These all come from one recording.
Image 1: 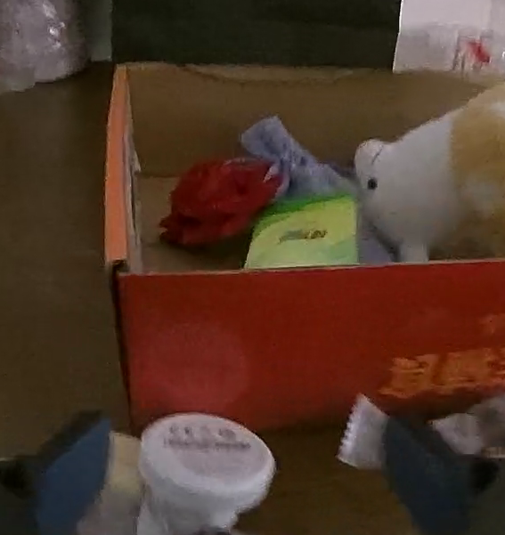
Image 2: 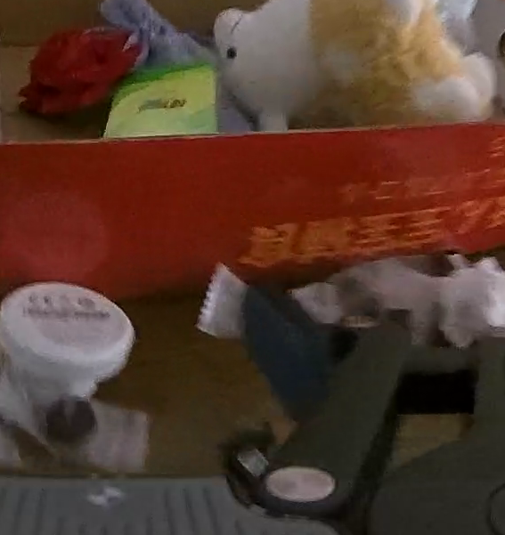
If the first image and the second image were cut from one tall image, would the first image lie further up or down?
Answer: Up
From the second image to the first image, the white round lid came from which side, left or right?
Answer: Left
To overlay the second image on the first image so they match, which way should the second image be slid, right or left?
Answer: Right
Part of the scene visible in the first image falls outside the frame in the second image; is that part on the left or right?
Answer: Left
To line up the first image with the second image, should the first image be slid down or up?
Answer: Up
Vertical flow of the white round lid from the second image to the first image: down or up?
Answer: Down
